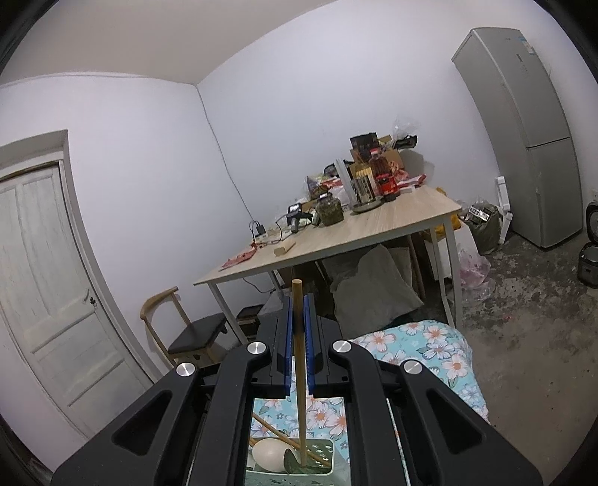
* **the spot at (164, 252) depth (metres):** 1.5
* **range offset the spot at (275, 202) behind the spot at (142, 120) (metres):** 0.8
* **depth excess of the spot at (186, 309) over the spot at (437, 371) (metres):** 1.2
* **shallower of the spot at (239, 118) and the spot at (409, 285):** spot at (409, 285)
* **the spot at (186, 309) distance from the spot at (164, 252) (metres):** 0.4
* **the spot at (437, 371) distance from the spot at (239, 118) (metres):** 2.5
